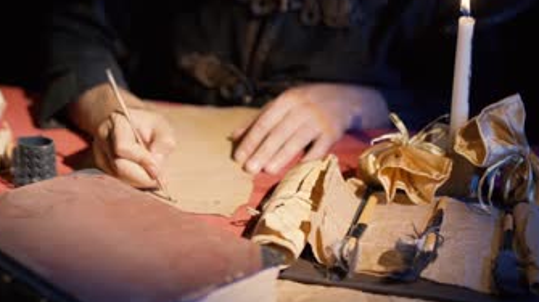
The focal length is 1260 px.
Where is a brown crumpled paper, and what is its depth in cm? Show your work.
Position in the image: (308, 211)
Endpoints: (274, 248), (341, 172)
Apparent size = √((341 − 274)² + (248 − 172)²) = 101 px
True size ≈ 10.6 cm
Depth = focal length × true size ÷ apparent size = 1260 × 10.6 ÷ 101 = 132.2 cm
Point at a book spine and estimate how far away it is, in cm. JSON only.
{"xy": [2, 299], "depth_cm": 113.5}
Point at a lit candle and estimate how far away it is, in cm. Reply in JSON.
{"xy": [462, 63], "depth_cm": 139.8}
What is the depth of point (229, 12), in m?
1.901
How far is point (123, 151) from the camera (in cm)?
145.2
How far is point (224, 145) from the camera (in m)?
1.627
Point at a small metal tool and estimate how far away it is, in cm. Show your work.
Position in the image: (353, 238)
Endpoints: (335, 280), (372, 188)
Apparent size = √((372 − 335)² + (280 − 188)²) = 99 px
True size ≈ 9.7 cm
Depth = focal length × true size ÷ apparent size = 1260 × 9.7 ÷ 99 = 123.5 cm
